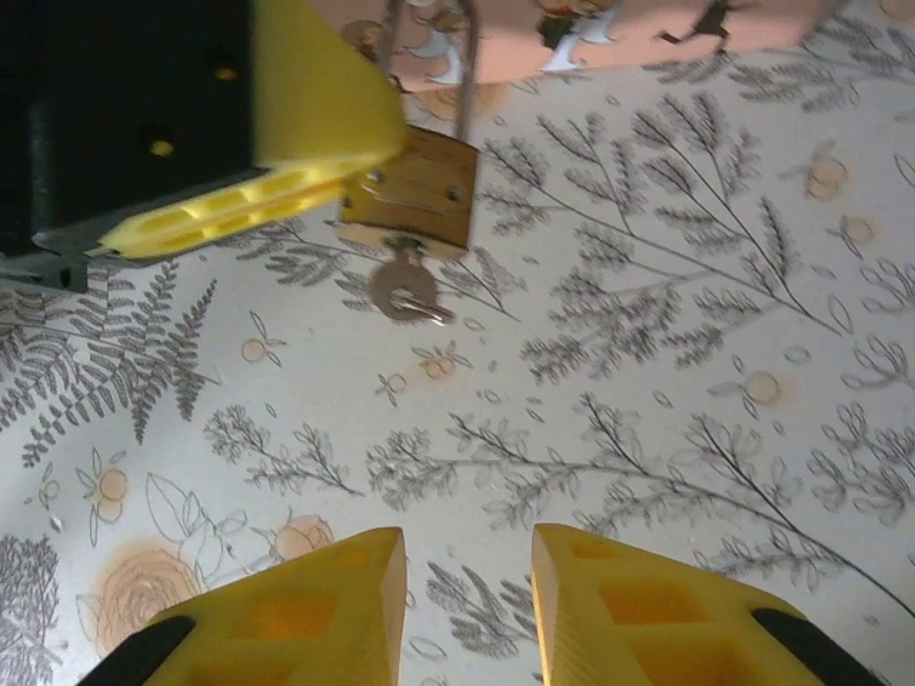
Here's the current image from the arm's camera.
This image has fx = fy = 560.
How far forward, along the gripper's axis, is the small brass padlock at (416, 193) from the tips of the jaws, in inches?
2in.
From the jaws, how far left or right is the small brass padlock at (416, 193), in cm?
Left: 1cm.
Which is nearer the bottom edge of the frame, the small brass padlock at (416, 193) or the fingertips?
The fingertips.
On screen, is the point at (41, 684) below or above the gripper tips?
Below.
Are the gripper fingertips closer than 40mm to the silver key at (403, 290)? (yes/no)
No.
